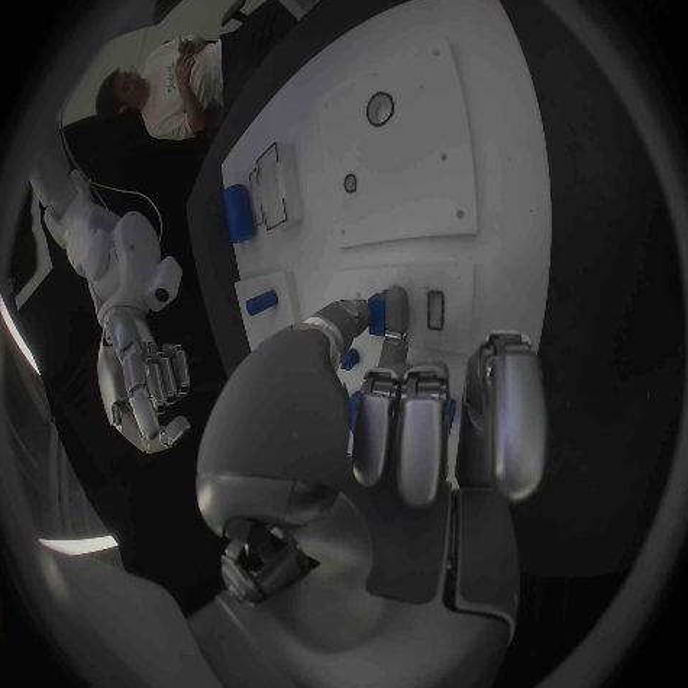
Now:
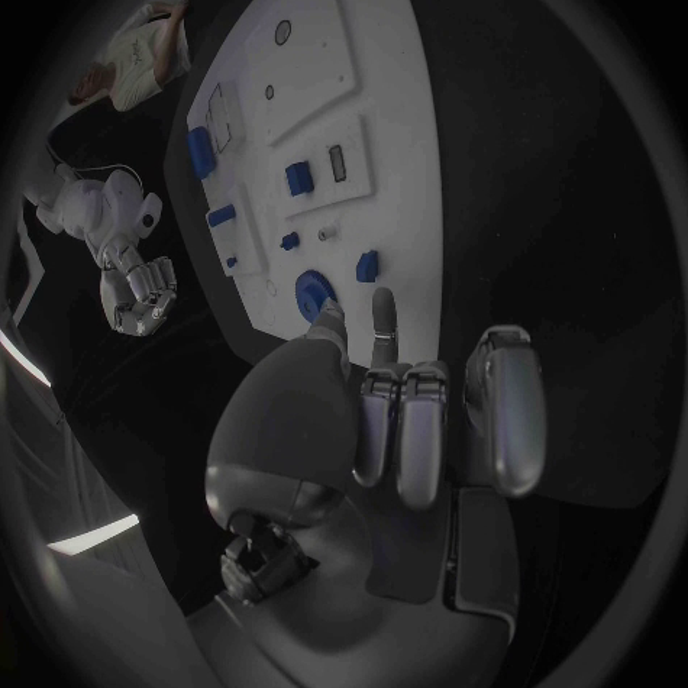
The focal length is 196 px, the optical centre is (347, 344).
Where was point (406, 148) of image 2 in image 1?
[513, 317]
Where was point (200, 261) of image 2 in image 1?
[219, 319]
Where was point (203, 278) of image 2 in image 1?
[220, 337]
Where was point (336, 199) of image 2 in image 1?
[426, 346]
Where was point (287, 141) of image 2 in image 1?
[365, 251]
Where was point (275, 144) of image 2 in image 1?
[349, 249]
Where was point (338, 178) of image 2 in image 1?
[433, 327]
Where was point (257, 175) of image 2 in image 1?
[313, 272]
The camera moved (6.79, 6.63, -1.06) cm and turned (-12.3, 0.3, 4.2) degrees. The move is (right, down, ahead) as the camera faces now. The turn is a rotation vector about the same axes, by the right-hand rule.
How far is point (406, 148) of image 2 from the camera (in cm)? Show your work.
Same point in image 1: (513, 317)
Lens distortion: too large to triangulate
Depth by eye ≈ 10.8 cm
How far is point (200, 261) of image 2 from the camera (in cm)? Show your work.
Same point in image 1: (219, 319)
Lens distortion: too large to triangulate
Depth by eye ≈ 45.4 cm
